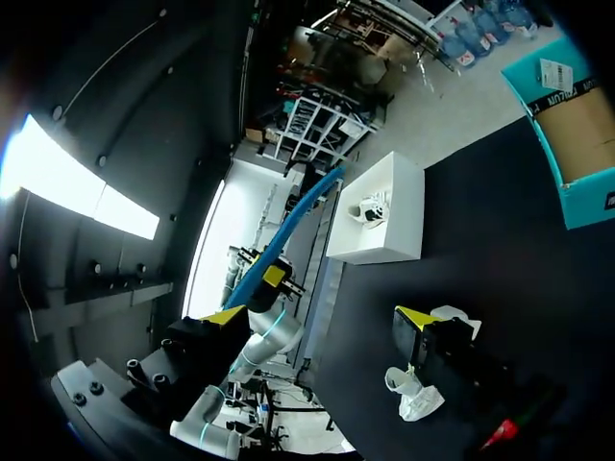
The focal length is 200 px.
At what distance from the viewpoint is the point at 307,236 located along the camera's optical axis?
182.2cm

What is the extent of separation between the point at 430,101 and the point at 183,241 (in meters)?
5.392

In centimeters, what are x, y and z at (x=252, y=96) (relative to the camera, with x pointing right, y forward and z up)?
(-155.2, 351.6, 312.0)

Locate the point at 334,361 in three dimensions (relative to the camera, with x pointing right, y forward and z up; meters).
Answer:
(0.055, 0.737, -0.531)

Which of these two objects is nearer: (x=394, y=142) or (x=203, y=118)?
(x=394, y=142)

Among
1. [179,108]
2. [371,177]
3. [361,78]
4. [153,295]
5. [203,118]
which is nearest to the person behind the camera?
[371,177]

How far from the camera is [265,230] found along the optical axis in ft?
13.745

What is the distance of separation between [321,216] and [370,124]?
2.287 metres

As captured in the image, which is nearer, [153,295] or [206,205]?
[153,295]

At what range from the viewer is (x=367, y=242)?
82.3 cm

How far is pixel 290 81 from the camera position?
8.197 ft

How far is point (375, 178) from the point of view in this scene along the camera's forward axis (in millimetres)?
693

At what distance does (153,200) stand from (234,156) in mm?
2515

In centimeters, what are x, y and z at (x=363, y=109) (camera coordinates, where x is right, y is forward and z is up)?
(67.9, 276.2, 207.0)

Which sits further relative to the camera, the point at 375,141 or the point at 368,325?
the point at 375,141

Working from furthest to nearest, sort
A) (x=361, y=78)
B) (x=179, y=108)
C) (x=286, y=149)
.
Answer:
(x=286, y=149), (x=361, y=78), (x=179, y=108)

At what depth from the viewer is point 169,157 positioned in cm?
271.7

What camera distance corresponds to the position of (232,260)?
1.545m

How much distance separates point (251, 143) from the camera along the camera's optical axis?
4.768 meters

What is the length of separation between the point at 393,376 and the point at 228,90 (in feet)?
14.127

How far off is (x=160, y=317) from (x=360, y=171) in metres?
5.559

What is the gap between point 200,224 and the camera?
4176 mm

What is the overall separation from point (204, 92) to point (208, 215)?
109.88 inches
